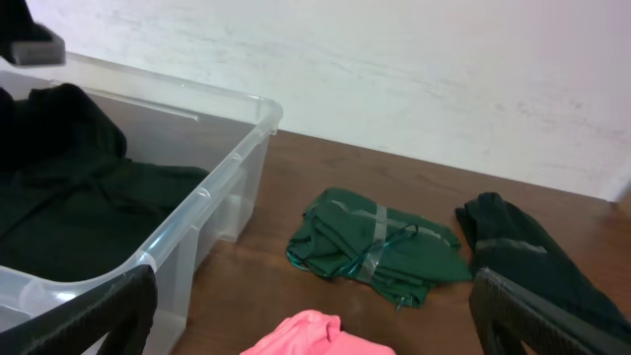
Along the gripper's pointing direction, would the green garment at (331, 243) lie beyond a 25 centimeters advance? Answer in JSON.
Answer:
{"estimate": false}
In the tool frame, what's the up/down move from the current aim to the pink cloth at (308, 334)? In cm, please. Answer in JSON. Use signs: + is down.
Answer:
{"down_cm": 13}
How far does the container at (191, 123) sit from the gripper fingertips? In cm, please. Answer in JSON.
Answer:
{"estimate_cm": 32}
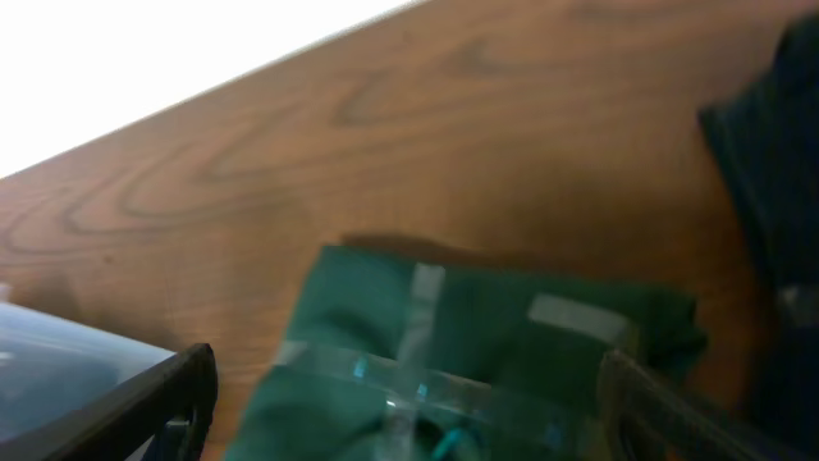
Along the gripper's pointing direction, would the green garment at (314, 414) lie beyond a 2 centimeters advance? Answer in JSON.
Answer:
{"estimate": true}
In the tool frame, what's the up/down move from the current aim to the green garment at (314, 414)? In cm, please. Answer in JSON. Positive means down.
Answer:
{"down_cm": 6}
